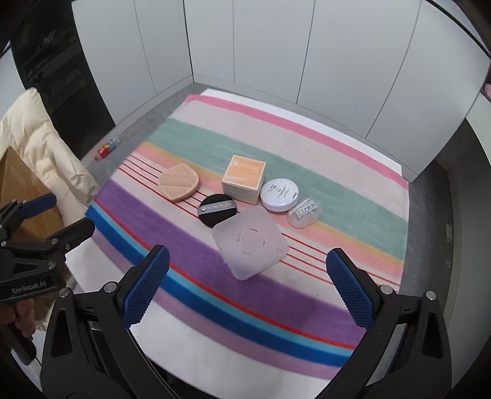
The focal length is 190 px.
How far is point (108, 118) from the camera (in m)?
0.899
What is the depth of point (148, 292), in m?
0.076
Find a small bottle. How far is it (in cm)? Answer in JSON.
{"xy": [111, 144], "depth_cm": 94.6}
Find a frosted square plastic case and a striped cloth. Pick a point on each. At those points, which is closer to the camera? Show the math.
Frosted square plastic case: pixel (251, 243), depth ≈ 23.2 cm
Striped cloth: pixel (285, 317), depth ≈ 20.4 cm
Comparison: 20.4 < 23.2
Answer: striped cloth
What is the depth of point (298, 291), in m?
0.222
